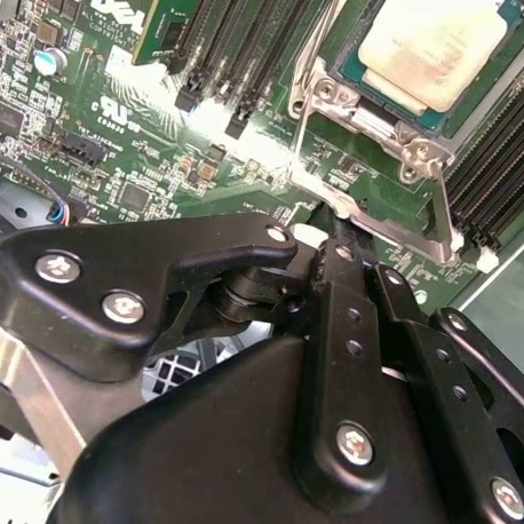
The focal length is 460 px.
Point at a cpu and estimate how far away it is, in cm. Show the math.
Pixel: (433, 39)
Opposite edges: (383, 3), (480, 68)
Span in pixels = √((480 − 383)² + (68 − 3)²) = 117 px
True span ≈ 4.3 cm
Depth = focal length × true span ÷ span in pixels = 460 × 4.3 ÷ 117 = 16.9 cm
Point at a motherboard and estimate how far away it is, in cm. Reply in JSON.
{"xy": [118, 147], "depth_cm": 19.3}
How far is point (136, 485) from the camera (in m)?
0.050
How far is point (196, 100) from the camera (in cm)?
16.8
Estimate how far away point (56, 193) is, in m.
0.189
